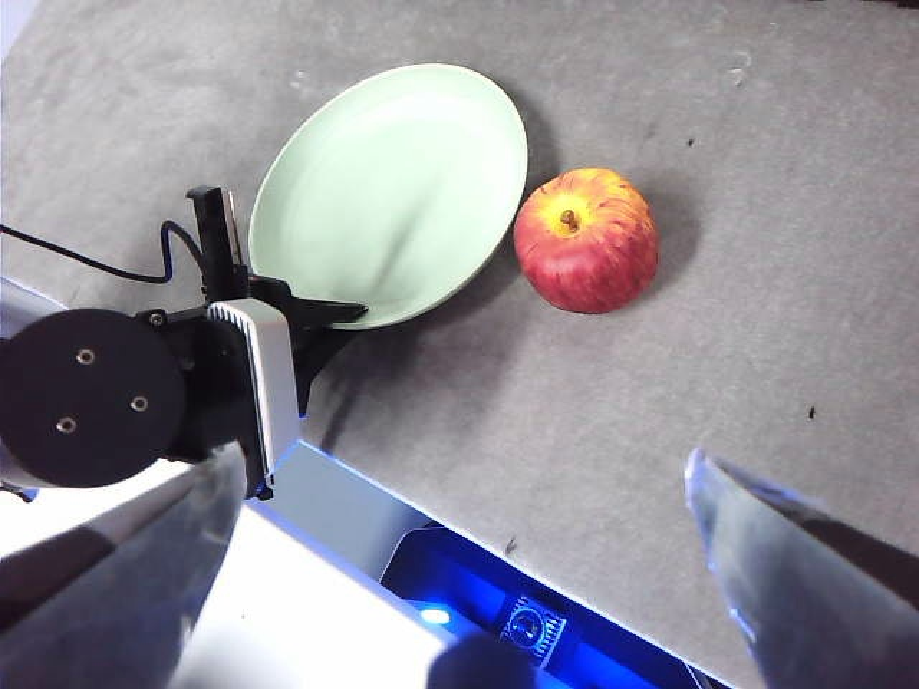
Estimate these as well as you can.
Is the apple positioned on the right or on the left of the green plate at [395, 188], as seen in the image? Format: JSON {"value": "right"}
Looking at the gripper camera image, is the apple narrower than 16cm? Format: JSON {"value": true}
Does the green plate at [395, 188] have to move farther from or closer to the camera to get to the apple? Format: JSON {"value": "closer"}
